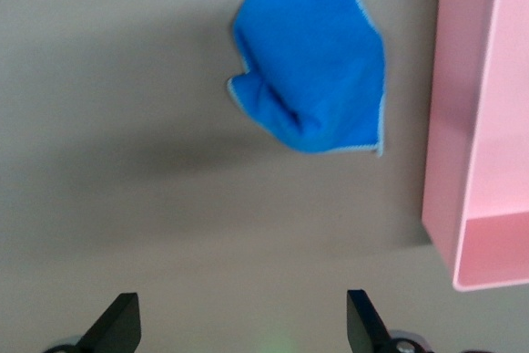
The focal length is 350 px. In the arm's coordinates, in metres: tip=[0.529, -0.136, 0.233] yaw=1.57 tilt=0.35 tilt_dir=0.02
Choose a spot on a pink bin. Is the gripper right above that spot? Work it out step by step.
Pink bin: pixel (493, 129)
Spot straight below the gripper: (253, 121)
Offset right in the image ≈ 0.268 m
Offset up in the image ≈ -0.015 m
Image right, in the arm's axes = (cos(yaw), sin(yaw)) = (cos(1.57), sin(1.57)) = (0.001, 1.000)
Image up, in the arm's axes = (-sin(yaw), cos(yaw)) = (-1.000, 0.001)
Move = offset right × image right + offset up × image up = 0.268 × (0.001, 1.000) + (-0.015) × (-1.000, 0.001) = (0.015, 0.268) m
New position = tip + move = (0.529, -0.136) + (0.015, 0.268) = (0.544, 0.132) m
Length of the move = √(0.015² + 0.268²) = 0.268 m
Lined up (within 0.02 m)? 0.268 ≥ 0.02, so no
